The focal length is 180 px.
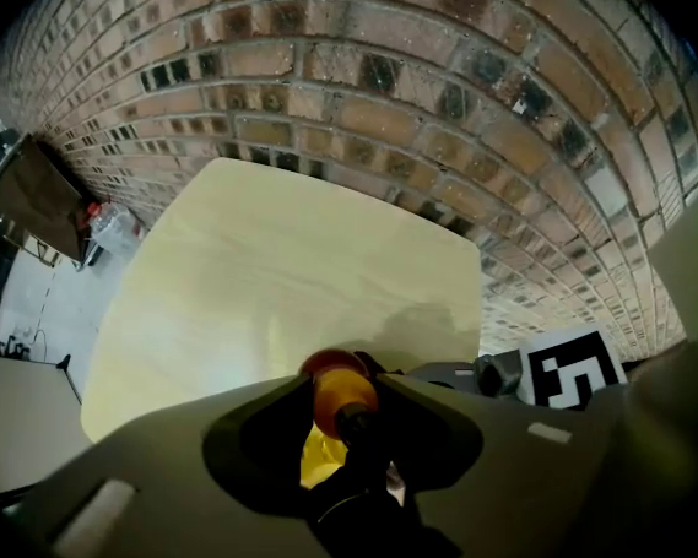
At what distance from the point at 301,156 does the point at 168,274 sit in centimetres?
29.7

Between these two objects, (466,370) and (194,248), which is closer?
(466,370)

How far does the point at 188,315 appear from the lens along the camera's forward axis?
19.9cm

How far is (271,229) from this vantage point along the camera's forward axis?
27.1 cm

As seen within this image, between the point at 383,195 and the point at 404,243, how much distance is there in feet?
0.338

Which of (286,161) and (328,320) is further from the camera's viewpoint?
(286,161)

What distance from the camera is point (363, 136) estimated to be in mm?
242

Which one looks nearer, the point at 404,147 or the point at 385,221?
the point at 404,147

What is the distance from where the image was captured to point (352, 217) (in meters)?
0.310

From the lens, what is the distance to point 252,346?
0.205 metres

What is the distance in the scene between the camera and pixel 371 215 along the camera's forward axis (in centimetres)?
32.0

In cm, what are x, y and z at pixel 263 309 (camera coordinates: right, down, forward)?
(-11.2, 4.0, 22.5)

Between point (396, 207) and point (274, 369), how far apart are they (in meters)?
0.338

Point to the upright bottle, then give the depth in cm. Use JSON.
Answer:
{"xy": [341, 391], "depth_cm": 8.3}

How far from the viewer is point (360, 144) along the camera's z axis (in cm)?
25.5

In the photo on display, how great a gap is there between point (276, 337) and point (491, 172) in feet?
1.268

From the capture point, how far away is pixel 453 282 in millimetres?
302

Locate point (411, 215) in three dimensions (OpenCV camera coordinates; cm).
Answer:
(12.1, -12.3, 34.1)
